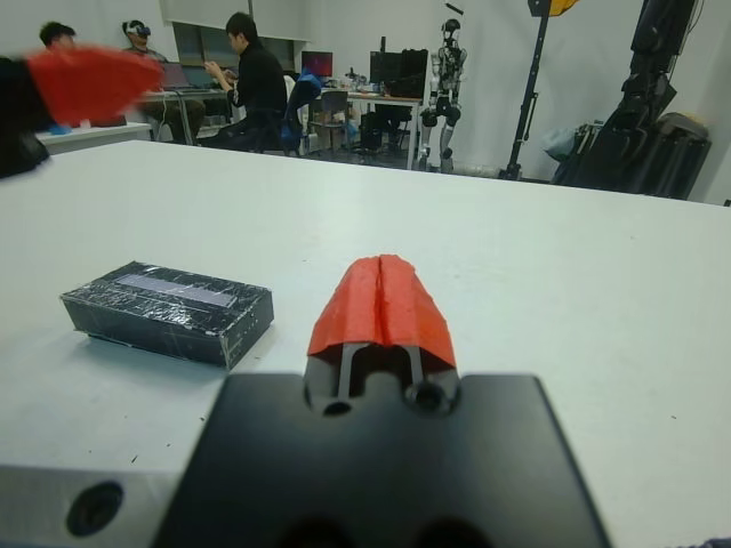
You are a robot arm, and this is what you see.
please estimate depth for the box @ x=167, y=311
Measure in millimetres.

Its depth is about 202 mm.

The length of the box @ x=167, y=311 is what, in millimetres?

I'd guess 120 mm.

